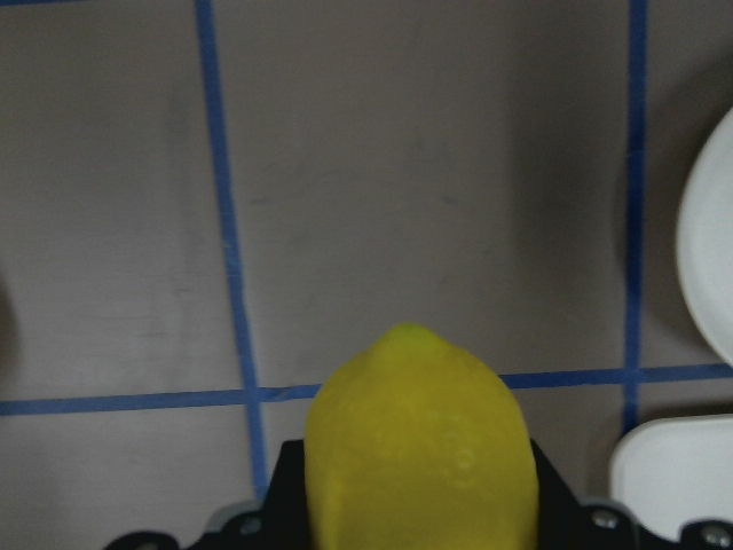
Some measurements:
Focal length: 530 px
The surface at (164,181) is 0.000 m above the table.
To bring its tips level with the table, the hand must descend 0.166 m.
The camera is 0.311 m above the table.
